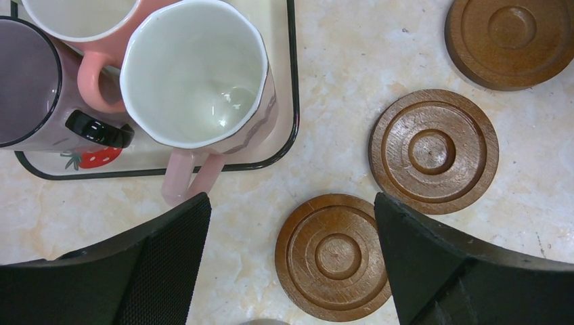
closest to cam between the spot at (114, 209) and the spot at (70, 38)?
spot at (70, 38)
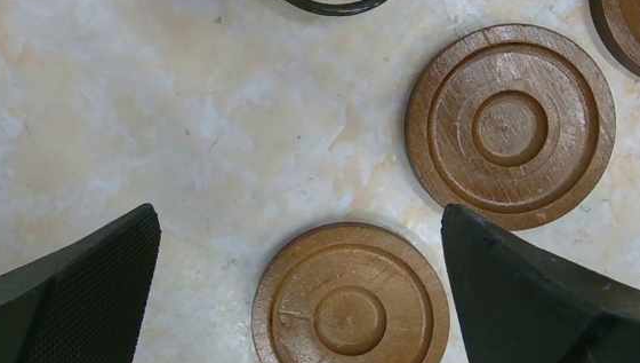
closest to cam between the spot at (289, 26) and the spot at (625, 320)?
spot at (625, 320)
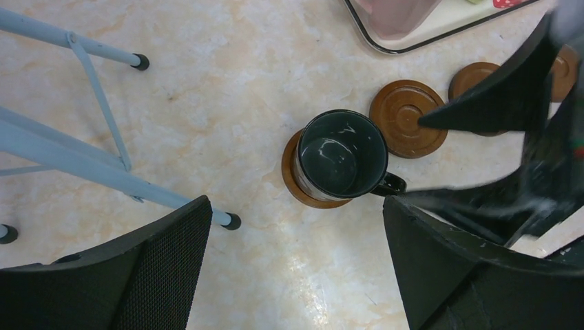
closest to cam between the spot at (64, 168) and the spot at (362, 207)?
spot at (64, 168)
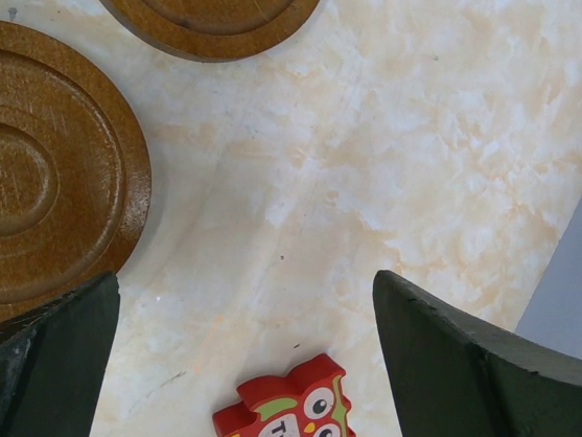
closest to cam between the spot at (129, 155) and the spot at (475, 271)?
spot at (129, 155)
